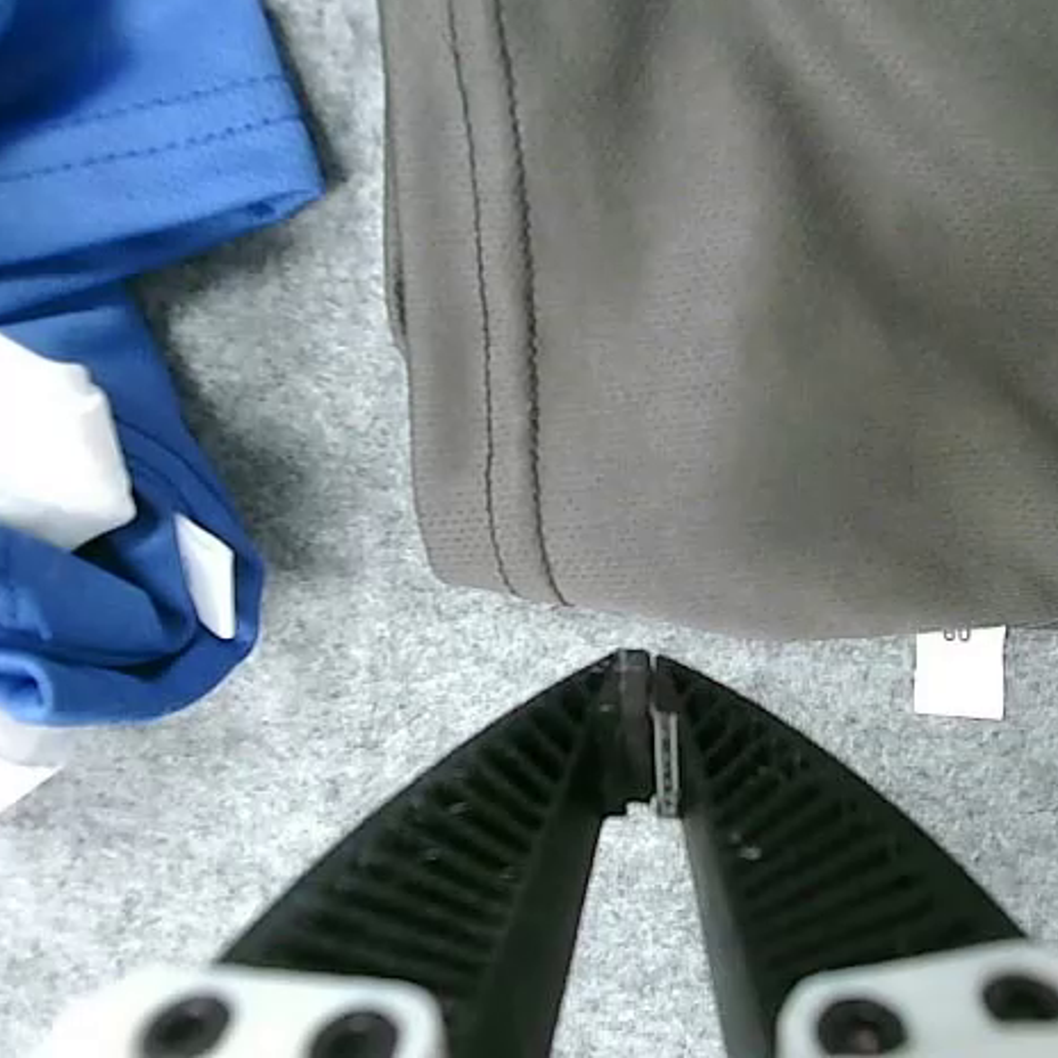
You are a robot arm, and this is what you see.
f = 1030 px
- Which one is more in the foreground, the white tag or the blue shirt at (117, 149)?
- the blue shirt
